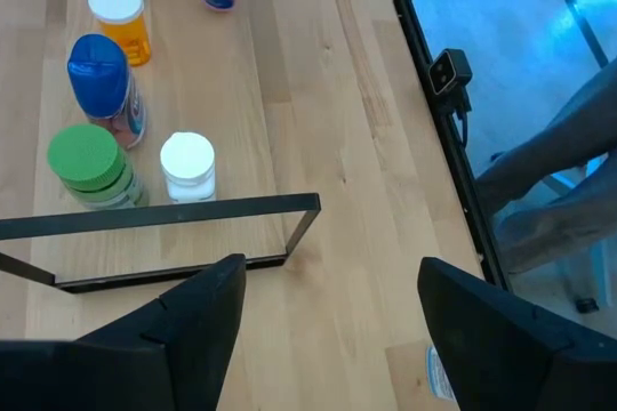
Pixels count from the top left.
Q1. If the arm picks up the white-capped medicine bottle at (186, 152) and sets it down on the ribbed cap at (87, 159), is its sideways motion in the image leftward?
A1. Yes

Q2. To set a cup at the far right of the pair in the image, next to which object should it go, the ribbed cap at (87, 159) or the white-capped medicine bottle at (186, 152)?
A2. The white-capped medicine bottle

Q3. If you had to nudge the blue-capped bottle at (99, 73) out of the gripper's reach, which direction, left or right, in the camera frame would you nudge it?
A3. Left

